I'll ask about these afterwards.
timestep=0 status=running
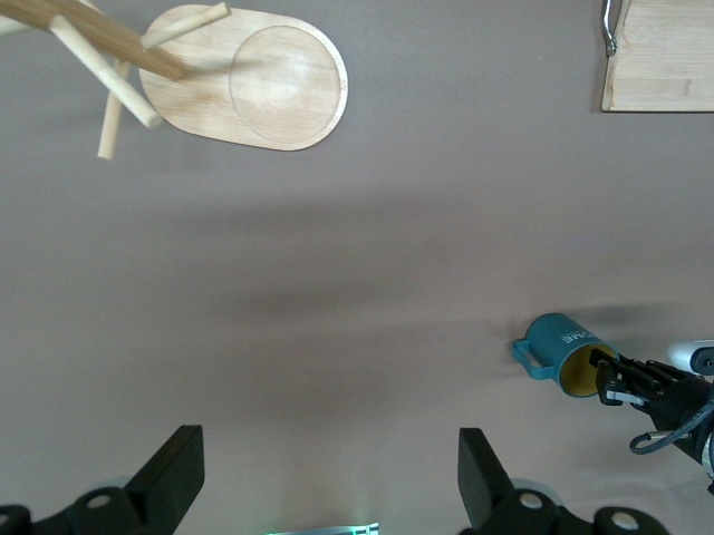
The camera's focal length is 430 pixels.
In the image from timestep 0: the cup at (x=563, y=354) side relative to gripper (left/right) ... right
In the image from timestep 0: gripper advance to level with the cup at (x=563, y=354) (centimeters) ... 35.7
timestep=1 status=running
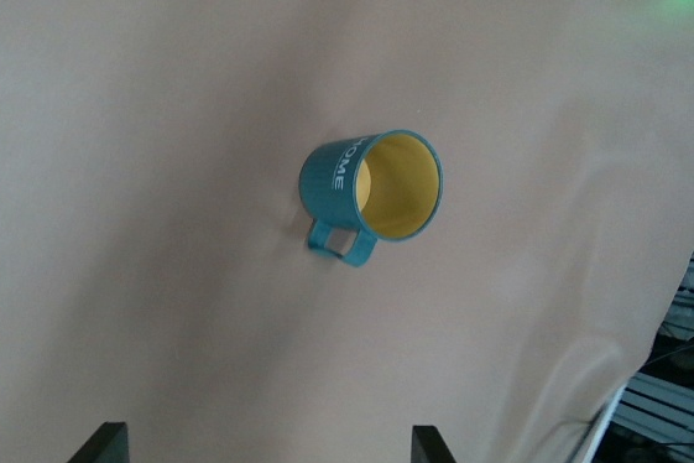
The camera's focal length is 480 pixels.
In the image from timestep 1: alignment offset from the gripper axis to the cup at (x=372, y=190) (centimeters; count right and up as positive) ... 7.3, 9.5
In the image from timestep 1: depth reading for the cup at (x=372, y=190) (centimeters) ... 42.5
